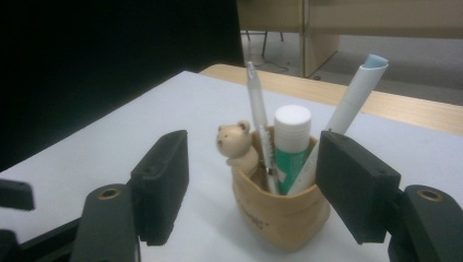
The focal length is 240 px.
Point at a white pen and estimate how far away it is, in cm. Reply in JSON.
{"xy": [259, 116], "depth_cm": 19.6}
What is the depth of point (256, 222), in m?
0.19
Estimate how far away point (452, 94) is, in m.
1.37
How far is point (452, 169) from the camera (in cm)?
23.0
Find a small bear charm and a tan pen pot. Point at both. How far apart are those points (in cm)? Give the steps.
Small bear charm: pixel (235, 147), depth: about 17.2 cm
Tan pen pot: pixel (286, 218), depth: about 16.7 cm
Offset across the image: about 6.1 cm
Depth offset = 17.2 - 16.7 = 0.5 cm
Total distance = sqrt(offset across the image^2 + depth offset^2) = sqrt(6.1^2 + 0.5^2) = 6.1 cm
